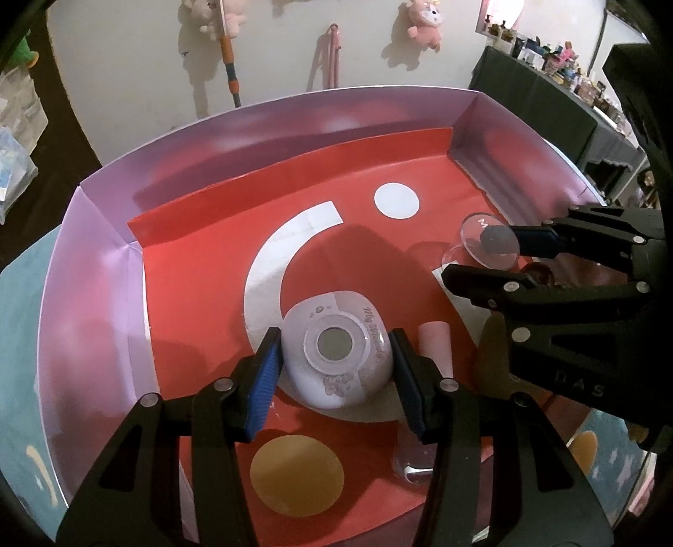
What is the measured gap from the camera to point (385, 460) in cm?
9.5

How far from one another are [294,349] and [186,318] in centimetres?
7.3

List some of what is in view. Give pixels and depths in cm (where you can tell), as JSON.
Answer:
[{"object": "pink tube", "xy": [435, 347], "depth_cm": 11.0}, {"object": "lilac rounded case", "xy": [337, 347], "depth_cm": 9.9}, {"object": "cup", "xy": [490, 246], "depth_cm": 11.7}, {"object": "purple box", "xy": [93, 269]}, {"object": "yellow disc", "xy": [297, 476], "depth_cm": 7.7}]

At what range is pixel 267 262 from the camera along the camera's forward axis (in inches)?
5.76

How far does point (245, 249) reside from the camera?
150 mm

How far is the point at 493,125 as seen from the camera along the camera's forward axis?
0.16 meters

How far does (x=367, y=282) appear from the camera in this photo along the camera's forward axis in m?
0.14

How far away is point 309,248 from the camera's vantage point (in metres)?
0.15

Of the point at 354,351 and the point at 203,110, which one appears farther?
the point at 203,110

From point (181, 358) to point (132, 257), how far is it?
84mm

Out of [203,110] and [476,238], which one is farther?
[203,110]

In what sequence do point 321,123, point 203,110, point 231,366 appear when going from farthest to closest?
1. point 203,110
2. point 321,123
3. point 231,366

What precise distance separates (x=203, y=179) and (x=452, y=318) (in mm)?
171

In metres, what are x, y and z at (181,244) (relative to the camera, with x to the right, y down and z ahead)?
(-0.100, -0.016, 0.149)

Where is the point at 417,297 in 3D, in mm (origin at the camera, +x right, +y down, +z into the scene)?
(46, 16, 140)

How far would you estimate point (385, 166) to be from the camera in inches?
7.24

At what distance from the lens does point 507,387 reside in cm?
9.7

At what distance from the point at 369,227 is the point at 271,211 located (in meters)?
0.06
